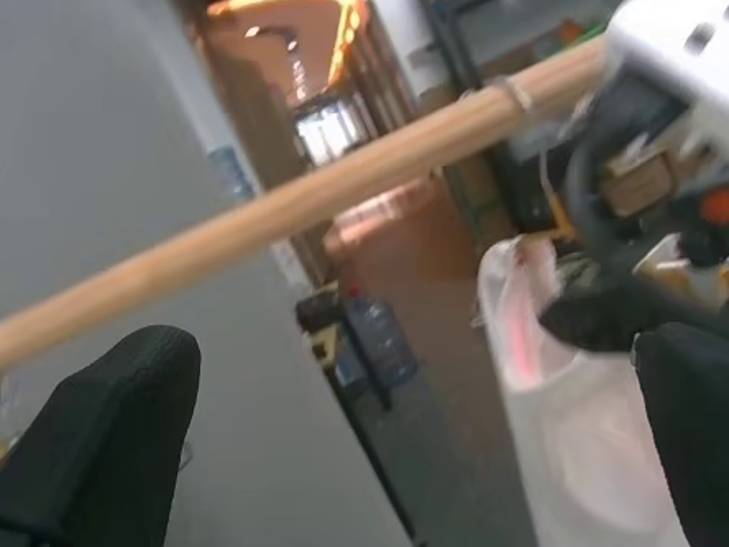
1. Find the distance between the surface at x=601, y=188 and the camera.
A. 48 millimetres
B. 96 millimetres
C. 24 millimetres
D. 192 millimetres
D. 192 millimetres
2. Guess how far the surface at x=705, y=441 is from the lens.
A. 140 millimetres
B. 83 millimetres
B. 83 millimetres
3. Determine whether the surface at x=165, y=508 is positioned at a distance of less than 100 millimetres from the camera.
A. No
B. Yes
B. Yes
